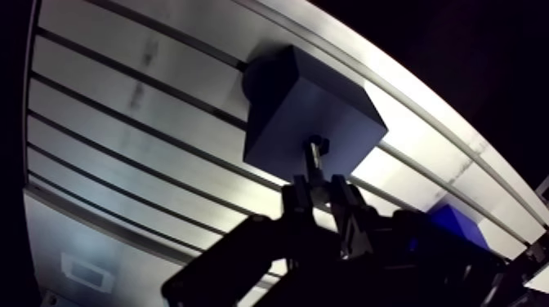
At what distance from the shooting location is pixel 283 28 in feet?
0.759

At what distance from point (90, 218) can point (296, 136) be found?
31.6cm

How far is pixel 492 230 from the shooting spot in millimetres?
378

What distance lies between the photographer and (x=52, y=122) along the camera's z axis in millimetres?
289

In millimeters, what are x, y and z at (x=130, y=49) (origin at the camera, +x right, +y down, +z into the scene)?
(-113, -92, 241)

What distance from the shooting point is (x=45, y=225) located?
374 millimetres

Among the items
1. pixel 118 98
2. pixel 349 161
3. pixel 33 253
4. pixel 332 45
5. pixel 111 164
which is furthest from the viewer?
pixel 33 253

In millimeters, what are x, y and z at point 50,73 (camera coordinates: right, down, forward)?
(-210, -83, 251)

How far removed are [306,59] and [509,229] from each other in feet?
1.486

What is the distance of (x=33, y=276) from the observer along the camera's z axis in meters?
0.496

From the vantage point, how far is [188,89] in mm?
264

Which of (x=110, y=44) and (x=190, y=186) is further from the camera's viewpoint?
(x=190, y=186)

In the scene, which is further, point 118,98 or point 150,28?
point 118,98

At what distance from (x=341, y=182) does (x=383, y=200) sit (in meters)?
0.205

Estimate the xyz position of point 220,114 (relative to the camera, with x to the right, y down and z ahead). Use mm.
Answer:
(-38, -38, 284)

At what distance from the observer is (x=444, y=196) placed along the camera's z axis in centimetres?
33.4

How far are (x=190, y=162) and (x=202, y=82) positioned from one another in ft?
0.294

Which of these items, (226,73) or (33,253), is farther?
(33,253)

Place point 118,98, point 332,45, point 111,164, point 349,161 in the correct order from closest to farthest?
point 349,161, point 332,45, point 118,98, point 111,164

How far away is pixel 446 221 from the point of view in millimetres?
331

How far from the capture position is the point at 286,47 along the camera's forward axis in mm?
241

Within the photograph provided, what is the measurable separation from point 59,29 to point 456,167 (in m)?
0.434

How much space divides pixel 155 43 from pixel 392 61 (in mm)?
200
